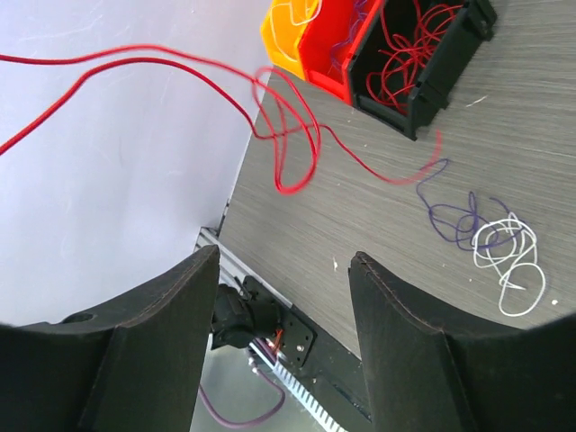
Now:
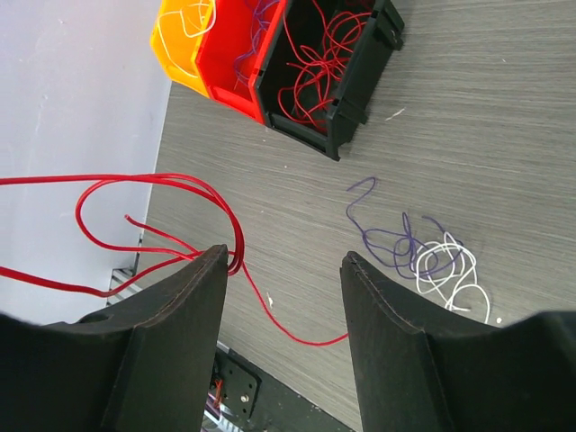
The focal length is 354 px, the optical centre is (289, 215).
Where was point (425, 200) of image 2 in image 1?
[494, 183]
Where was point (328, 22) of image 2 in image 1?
[423, 14]
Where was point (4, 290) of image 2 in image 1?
[121, 226]
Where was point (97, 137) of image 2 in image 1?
[205, 110]
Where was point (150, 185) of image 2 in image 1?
[243, 156]
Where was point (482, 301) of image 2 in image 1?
[539, 283]
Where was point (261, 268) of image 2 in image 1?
[331, 235]
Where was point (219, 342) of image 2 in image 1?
[284, 297]
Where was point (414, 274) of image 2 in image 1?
[474, 251]
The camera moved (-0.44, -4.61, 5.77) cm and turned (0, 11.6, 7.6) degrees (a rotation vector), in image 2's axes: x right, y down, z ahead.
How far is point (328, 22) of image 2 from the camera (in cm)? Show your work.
Match in image 1: (423, 14)
Lens distortion: small
Without the rotation = (423, 14) rotated by (0, -11.6, -7.6) degrees = (320, 13)
Disparity in y = 13 - 22 = -9 px, too small to triangulate
Depth ~ 43.9 cm
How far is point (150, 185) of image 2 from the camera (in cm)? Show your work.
Match in image 1: (243, 156)
Lens distortion: small
Without the rotation = (243, 156) rotated by (0, -11.6, -7.6) degrees = (159, 165)
Disparity in y = 165 - 185 = -20 px
Pixels from centre = 165 - 215 = -50 px
Depth = (focal length * move down - pixels from centre * move ahead) / disparity = (354 * (-4.61) - (-50) * 5.77) / (-20) = (-1631.94 - (-288.5)) / (-20) = -1343.44 / (-20) = 67.2 cm
